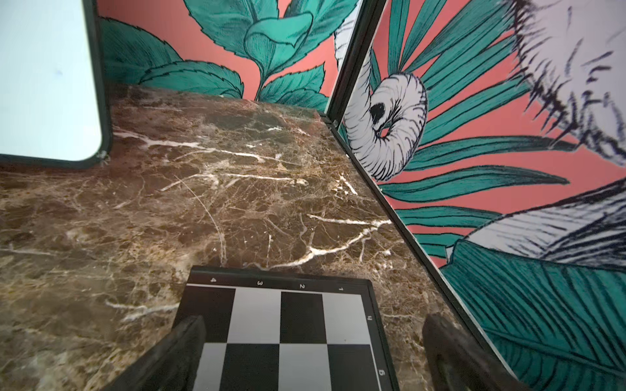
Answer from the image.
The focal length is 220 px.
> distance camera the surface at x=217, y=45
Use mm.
377
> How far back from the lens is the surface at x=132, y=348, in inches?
5.6
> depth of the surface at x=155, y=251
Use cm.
18.6
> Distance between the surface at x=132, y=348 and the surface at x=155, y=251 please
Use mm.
68
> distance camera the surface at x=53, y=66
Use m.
0.140
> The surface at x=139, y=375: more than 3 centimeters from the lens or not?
Yes
